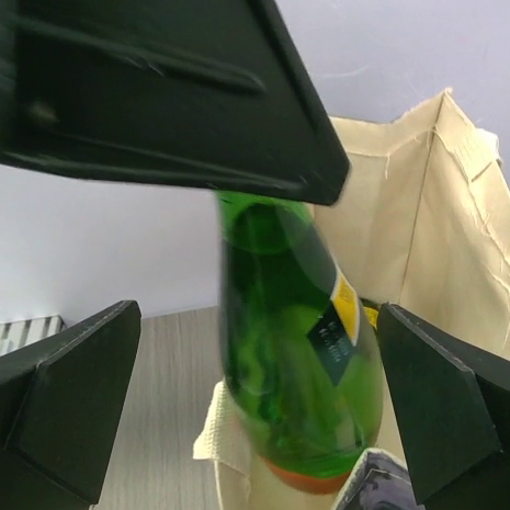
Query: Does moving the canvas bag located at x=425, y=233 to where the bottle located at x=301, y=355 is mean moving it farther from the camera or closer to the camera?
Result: closer
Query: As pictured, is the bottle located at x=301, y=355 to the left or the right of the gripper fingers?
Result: right
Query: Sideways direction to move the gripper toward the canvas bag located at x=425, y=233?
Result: right
